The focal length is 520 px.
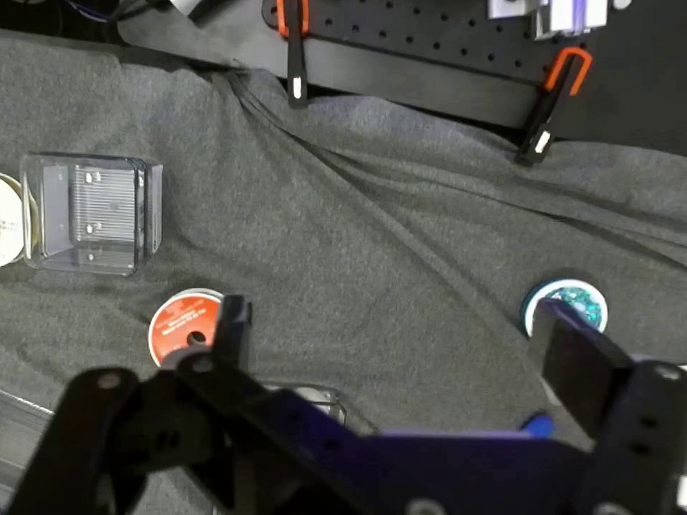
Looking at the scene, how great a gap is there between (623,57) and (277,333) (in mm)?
425

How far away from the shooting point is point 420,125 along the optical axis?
1.620ft

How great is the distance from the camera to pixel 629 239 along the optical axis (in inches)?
21.01

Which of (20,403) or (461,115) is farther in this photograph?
(20,403)

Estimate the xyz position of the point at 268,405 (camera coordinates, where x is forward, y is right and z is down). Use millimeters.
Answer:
(93, -14, 26)

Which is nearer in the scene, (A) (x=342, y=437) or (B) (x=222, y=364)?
(A) (x=342, y=437)

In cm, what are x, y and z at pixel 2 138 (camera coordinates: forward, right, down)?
(51.4, -35.1, -12.3)

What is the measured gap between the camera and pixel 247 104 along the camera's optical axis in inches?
19.85

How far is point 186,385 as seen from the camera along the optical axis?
10.8cm

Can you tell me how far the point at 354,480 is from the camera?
0.244ft

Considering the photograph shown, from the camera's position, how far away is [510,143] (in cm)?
51.7

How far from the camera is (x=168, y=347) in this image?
0.537m

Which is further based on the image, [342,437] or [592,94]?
[592,94]

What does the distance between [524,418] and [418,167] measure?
0.983ft

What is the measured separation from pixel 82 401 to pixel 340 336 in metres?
0.470

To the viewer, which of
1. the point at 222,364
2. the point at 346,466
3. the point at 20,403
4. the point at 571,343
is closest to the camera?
the point at 346,466

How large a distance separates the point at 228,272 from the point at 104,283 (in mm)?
137

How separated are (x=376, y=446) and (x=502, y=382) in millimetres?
527

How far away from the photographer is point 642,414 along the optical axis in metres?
0.098

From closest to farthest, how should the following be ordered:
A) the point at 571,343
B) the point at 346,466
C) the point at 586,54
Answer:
the point at 346,466, the point at 571,343, the point at 586,54

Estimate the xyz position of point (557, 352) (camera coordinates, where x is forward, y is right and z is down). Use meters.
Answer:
(0.152, 0.059, 0.026)

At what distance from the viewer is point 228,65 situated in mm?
507

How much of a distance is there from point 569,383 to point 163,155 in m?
0.465
